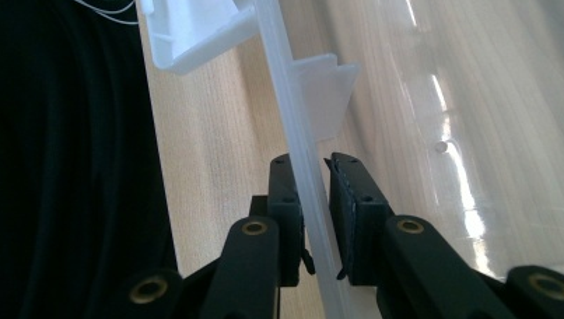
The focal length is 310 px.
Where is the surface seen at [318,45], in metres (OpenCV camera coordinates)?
(0.022, -0.067, 0.179)

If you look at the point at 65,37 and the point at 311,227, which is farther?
the point at 65,37

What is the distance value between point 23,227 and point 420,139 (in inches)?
8.55

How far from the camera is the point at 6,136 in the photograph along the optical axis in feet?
0.539

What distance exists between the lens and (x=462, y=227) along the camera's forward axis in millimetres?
157

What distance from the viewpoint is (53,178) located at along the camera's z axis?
17.4 centimetres

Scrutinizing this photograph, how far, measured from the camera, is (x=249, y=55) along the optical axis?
0.600 ft

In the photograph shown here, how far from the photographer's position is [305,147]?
0.063 metres

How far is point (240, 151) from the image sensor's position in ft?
0.576

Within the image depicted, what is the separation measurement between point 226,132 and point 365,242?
122 millimetres

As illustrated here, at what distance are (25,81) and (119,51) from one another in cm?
7.0

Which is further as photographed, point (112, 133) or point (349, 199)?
point (112, 133)

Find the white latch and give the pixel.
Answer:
(328, 90)

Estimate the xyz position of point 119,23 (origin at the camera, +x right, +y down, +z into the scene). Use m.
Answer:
(-0.139, -0.117, 0.260)

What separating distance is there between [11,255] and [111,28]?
7.15 inches

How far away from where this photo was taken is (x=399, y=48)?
0.567 ft

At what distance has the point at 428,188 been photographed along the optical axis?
161mm

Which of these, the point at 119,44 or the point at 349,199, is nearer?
the point at 349,199
